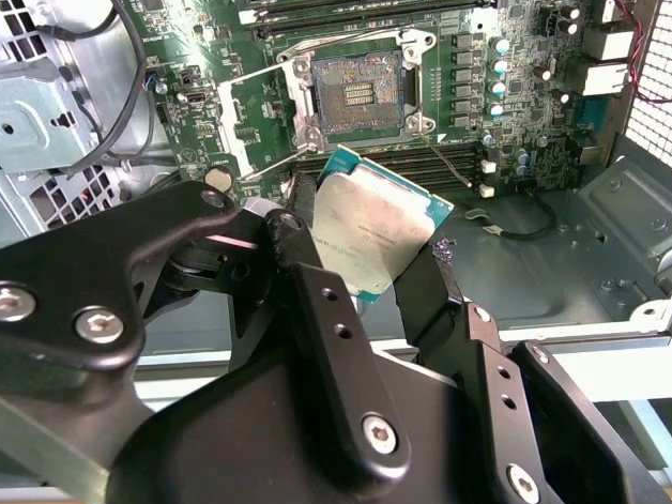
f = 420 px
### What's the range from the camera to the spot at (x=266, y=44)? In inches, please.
Estimated at 10.7 inches.

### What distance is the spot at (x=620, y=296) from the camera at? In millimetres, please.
I'd say 223 millimetres.

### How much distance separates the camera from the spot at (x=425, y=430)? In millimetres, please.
I'd estimate 75 millimetres.

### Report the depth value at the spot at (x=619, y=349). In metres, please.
The camera is 0.213 metres from the spot at (x=619, y=349).

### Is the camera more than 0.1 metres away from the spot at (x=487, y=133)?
yes

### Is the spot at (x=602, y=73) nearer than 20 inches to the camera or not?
yes

